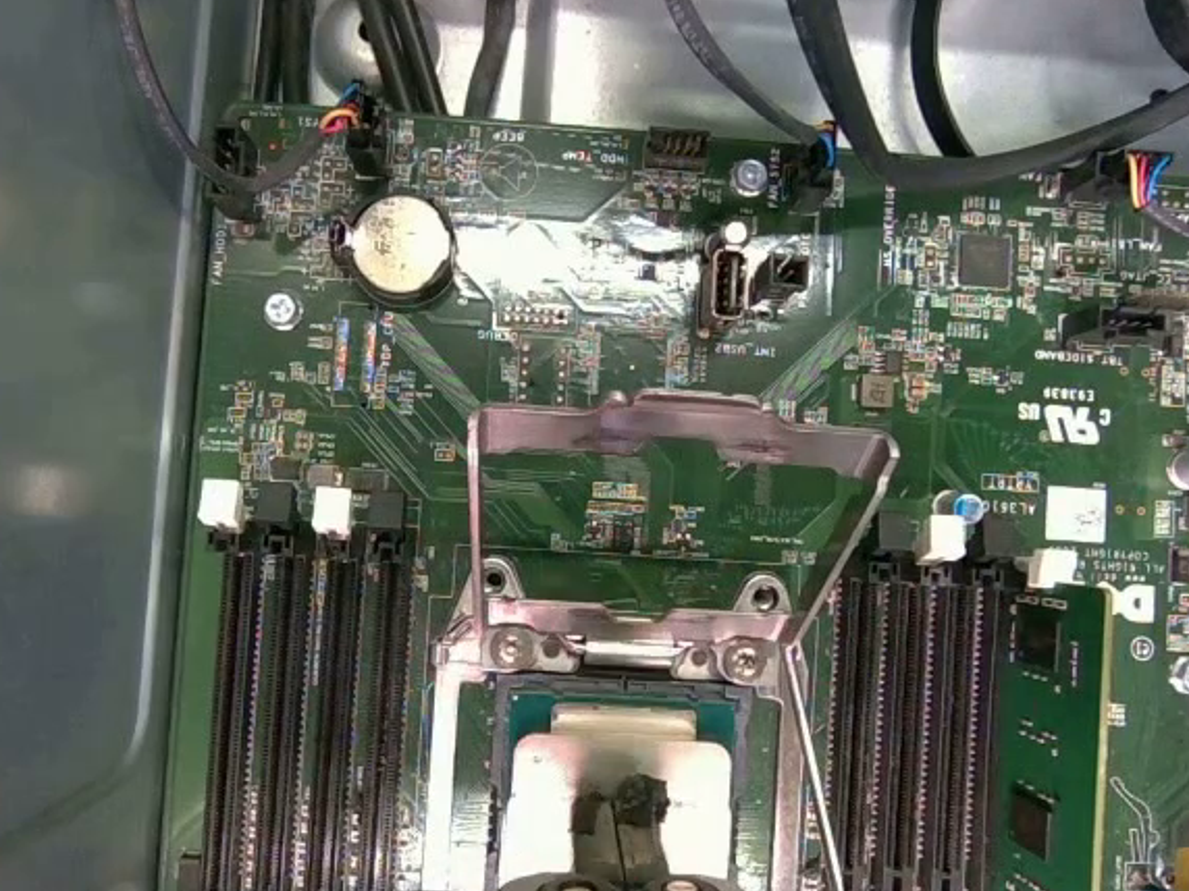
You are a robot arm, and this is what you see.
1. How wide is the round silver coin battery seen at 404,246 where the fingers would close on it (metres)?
0.023 m
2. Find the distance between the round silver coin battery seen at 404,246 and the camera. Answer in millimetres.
165 mm
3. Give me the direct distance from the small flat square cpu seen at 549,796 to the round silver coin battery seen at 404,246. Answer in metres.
0.113 m
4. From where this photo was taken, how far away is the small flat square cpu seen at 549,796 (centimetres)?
16.0 cm
